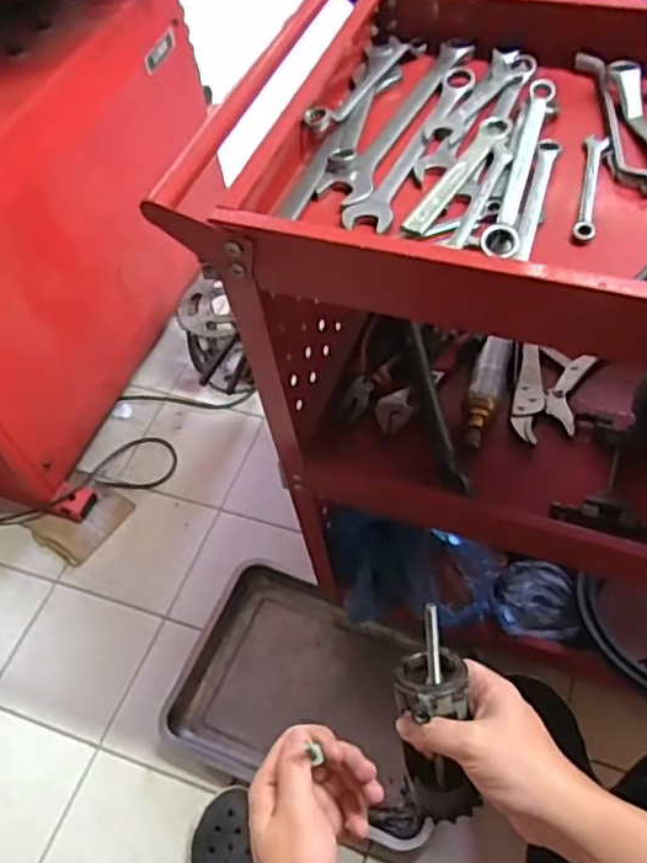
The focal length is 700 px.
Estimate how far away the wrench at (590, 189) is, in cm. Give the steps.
Opposite edges: (597, 137), (581, 244)
Real span across the view ≈ 8.4 cm
Span in pixels = sqrt((597 - 581)^2 + (244 - 137)^2) = 108 px
Distance = focal length * real span / span in pixels = 700 * 8.4 / 108 = 54.4 cm
